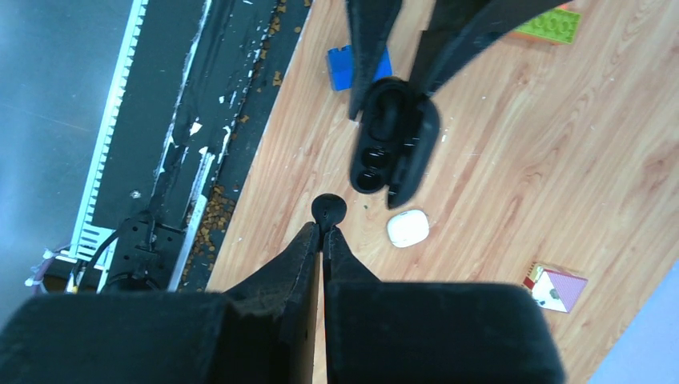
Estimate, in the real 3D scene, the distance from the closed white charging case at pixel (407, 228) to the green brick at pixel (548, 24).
11.3 in
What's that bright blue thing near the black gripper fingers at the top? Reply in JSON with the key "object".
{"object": "toy building block"}
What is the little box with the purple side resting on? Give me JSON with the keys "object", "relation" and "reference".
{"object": "little box with the purple side", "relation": "on", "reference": "wood-grain surface"}
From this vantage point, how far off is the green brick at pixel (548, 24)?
15.3 in
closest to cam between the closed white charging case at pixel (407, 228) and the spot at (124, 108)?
the spot at (124, 108)
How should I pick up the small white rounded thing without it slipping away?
Grip it gently by its opposite sides, since its smooth, rounded edges could slide out of a loose or uneven hold.
